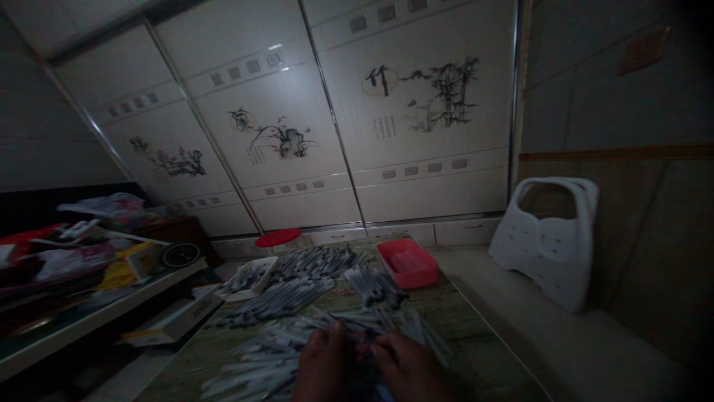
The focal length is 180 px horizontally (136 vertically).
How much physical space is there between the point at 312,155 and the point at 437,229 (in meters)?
1.21

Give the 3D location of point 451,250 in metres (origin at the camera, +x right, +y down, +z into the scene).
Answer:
(0.708, 0.447, 1.359)

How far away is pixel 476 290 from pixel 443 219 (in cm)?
62.2

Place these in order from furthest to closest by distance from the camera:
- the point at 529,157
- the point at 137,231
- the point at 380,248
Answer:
the point at 137,231 > the point at 529,157 > the point at 380,248

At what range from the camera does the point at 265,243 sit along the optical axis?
1.24 meters

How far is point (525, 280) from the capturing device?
103.5cm

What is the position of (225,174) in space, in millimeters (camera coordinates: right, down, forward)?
(-1180, -368, 1578)

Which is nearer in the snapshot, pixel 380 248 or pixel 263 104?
pixel 380 248

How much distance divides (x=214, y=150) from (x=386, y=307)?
1.89 m

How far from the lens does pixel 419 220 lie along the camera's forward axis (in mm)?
1366

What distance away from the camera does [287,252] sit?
85.2cm

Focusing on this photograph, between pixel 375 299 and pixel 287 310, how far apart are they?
0.776 feet

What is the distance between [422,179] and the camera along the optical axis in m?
1.23

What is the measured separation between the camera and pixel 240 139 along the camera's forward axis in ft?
4.52

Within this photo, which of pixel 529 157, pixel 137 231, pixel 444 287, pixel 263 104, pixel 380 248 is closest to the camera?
pixel 444 287

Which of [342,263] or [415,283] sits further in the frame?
[342,263]

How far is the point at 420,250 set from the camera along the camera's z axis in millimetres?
586

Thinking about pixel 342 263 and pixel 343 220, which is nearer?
pixel 342 263

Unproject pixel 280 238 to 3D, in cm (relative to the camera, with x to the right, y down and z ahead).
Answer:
(-56.2, 31.0, 128.0)

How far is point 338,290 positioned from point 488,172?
1.26 metres

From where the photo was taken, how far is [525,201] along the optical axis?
98.9cm

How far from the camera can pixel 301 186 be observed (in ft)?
4.85

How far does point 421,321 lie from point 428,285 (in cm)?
12.5
